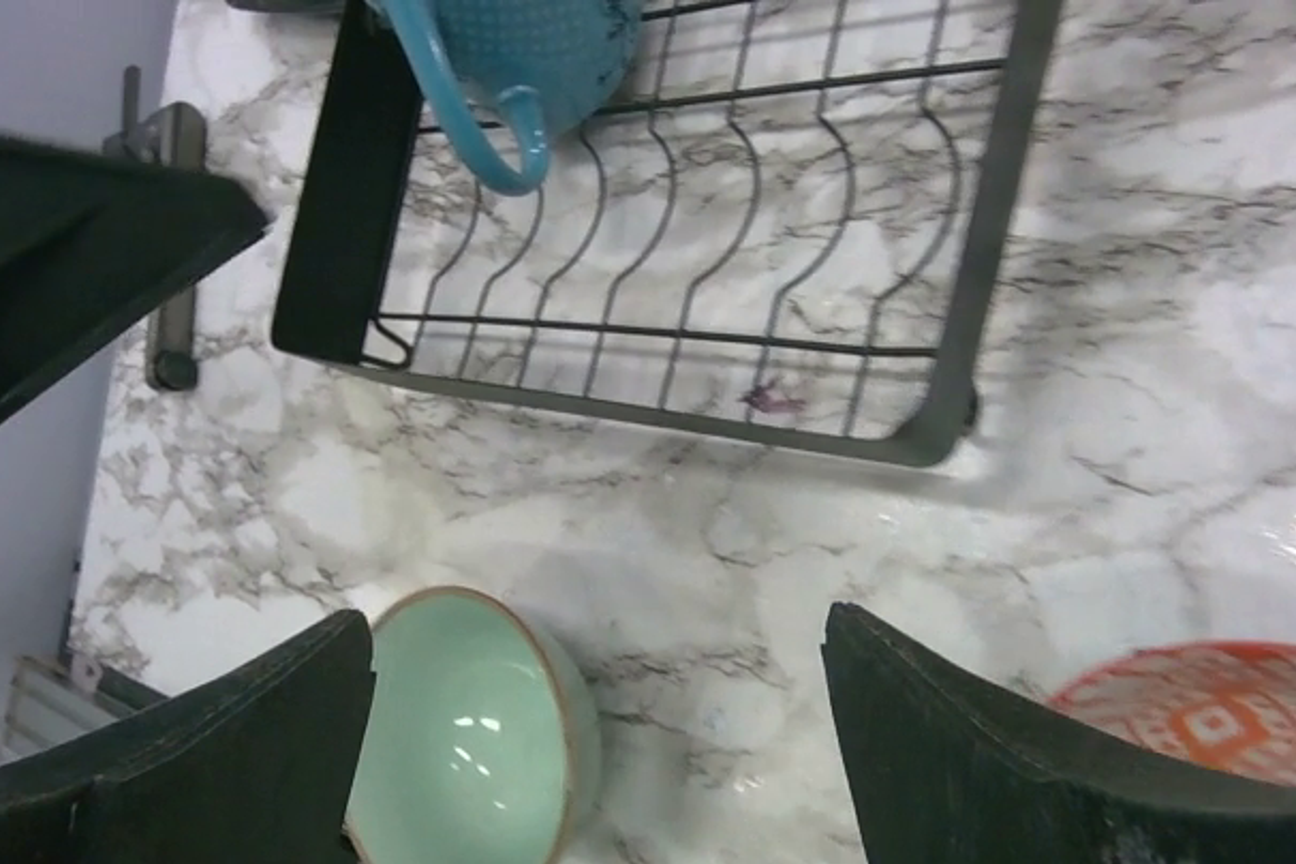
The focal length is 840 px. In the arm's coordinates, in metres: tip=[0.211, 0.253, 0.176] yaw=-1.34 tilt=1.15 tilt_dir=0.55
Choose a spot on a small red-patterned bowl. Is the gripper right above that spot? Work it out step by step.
Small red-patterned bowl: pixel (1211, 704)
Where the gripper would land: (888, 642)
Offset right in the picture ≈ 0.088 m
Offset up in the picture ≈ -0.019 m
Picture right, in the arm's axes = (cos(yaw), sin(yaw)) = (cos(-1.34), sin(-1.34)) = (0.229, -0.973)
Picture up, in the arm's axes = (-sin(yaw), cos(yaw)) = (0.973, 0.229)
Move = offset right × picture right + offset up × picture up = 0.088 × (0.229, -0.973) + (-0.019) × (0.973, 0.229) = (0.002, -0.090) m
New position = tip + move = (0.211, 0.253) + (0.002, -0.090) = (0.213, 0.163) m
Length of the move = √(0.002² + (-0.090)²) = 0.090 m
Lined up (within 0.02 m)? 0.090 ≥ 0.02, so no
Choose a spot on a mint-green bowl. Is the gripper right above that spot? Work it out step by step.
Mint-green bowl: pixel (480, 760)
Where the gripper would land: (888, 642)
Offset right in the picture ≈ -0.167 m
Offset up in the picture ≈ -0.045 m
Picture right, in the arm's axes = (cos(yaw), sin(yaw)) = (cos(-1.34), sin(-1.34)) = (0.229, -0.973)
Picture up, in the arm's axes = (-sin(yaw), cos(yaw)) = (0.973, 0.229)
Move = offset right × picture right + offset up × picture up = -0.167 × (0.229, -0.973) + (-0.045) × (0.973, 0.229) = (-0.082, 0.152) m
New position = tip + move = (0.211, 0.253) + (-0.082, 0.152) = (0.129, 0.405) m
Length of the move = √((-0.082)² + 0.152²) = 0.173 m
Lined up (within 0.02 m)? 0.173 ≥ 0.02, so no
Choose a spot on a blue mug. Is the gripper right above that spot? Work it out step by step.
Blue mug: pixel (542, 63)
Where the gripper would land: (888, 642)
Offset right in the picture ≈ -0.097 m
Offset up in the picture ≈ 0.218 m
Picture right, in the arm's axes = (cos(yaw), sin(yaw)) = (cos(-1.34), sin(-1.34)) = (0.229, -0.973)
Picture up, in the arm's axes = (-sin(yaw), cos(yaw)) = (0.973, 0.229)
Move = offset right × picture right + offset up × picture up = -0.097 × (0.229, -0.973) + 0.218 × (0.973, 0.229) = (0.190, 0.144) m
New position = tip + move = (0.211, 0.253) + (0.190, 0.144) = (0.401, 0.397) m
Length of the move = √(0.190² + 0.144²) = 0.238 m
Lined up (within 0.02 m)? 0.238 ≥ 0.02, so no
